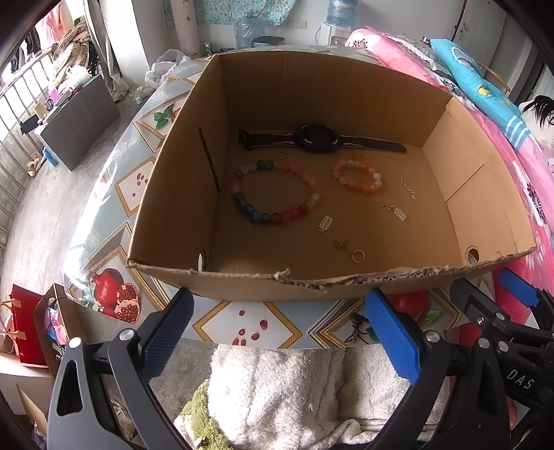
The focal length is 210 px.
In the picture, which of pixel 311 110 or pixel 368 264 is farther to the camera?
pixel 311 110

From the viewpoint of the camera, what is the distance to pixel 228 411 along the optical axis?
159 millimetres

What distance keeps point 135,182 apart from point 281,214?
185mm

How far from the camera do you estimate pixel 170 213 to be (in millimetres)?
109

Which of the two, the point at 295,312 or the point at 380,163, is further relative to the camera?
the point at 380,163

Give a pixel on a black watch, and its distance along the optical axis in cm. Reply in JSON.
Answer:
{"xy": [317, 138], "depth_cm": 23.1}

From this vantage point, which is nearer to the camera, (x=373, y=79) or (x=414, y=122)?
(x=373, y=79)

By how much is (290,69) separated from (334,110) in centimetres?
7.6

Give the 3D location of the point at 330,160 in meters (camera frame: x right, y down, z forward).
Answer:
(0.062, -0.085, 0.235)

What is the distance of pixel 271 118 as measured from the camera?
0.773ft

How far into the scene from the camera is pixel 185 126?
11.7 centimetres

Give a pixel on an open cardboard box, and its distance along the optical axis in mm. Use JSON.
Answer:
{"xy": [180, 180], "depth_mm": 119}

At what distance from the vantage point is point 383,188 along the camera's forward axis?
8.76 inches

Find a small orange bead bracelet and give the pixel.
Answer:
[358, 177]

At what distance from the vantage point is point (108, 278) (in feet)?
0.551

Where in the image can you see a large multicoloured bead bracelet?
[274, 192]

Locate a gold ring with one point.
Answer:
(358, 256)

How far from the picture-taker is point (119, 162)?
0.755 feet

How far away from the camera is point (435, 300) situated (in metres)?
0.171

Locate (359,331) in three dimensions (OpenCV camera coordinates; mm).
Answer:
(71, 86, 161)

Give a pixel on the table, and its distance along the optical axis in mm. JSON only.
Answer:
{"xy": [267, 325], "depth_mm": 163}

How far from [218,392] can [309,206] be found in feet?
0.721

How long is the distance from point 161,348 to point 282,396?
5.76 inches
